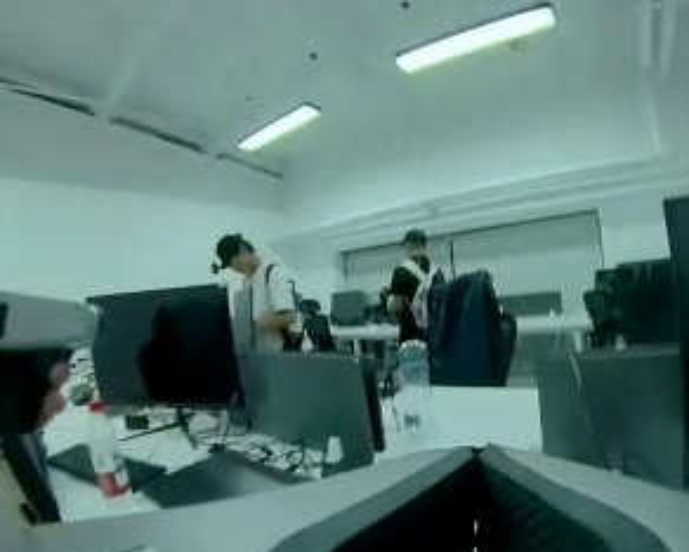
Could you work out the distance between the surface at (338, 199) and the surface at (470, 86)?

2.26m

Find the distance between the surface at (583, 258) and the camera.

2.97m

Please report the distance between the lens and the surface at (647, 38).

1.62m

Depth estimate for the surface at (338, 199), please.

4.86m

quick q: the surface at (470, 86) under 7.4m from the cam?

Yes

